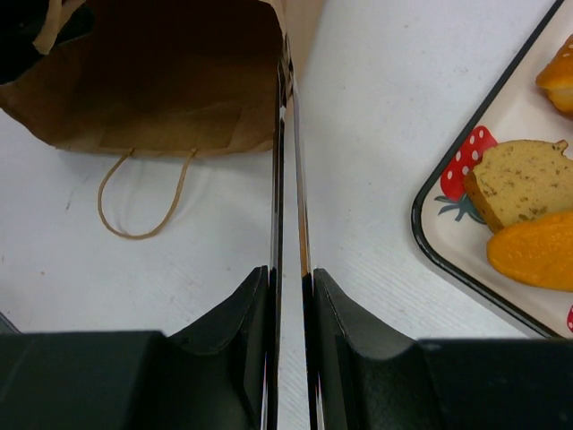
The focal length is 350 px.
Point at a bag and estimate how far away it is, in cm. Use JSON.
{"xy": [172, 78], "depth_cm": 35.9}
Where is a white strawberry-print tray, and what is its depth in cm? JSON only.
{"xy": [452, 235], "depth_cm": 29.2}
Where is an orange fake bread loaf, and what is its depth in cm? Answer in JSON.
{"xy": [520, 183], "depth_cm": 27.2}
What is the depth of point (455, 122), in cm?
31.9
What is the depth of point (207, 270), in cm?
31.6
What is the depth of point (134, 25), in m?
0.376
